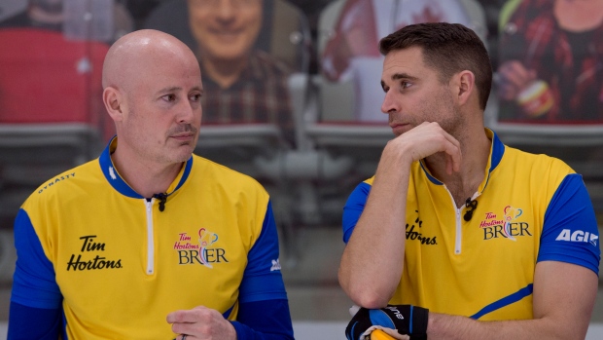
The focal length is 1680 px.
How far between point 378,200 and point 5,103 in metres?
4.17

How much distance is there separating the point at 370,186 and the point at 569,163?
10.2 feet

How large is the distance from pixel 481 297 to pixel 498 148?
1.55 ft

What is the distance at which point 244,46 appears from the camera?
8.14 m

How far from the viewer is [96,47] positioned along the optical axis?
815 cm

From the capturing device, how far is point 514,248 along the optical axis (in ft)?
14.6

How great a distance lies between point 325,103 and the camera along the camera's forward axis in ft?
26.3

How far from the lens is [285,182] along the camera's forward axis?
8008mm

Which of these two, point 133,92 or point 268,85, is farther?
point 268,85

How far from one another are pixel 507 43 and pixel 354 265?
3.68 meters

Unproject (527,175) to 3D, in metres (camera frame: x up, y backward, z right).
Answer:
(-0.02, -4.60, 0.62)

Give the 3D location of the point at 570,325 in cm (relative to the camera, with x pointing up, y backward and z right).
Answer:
(-39, -421, 67)

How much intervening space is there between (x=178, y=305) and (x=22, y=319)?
40 cm

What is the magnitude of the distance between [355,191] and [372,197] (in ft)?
1.72

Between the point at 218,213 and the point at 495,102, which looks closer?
the point at 218,213

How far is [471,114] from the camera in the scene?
15.5 feet

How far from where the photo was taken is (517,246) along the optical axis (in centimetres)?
445

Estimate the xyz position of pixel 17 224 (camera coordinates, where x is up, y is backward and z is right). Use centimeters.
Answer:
(-14, -443, -75)

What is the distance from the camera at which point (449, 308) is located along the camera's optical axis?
456cm

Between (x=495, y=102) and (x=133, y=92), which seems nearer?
(x=133, y=92)

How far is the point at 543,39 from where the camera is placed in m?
7.83
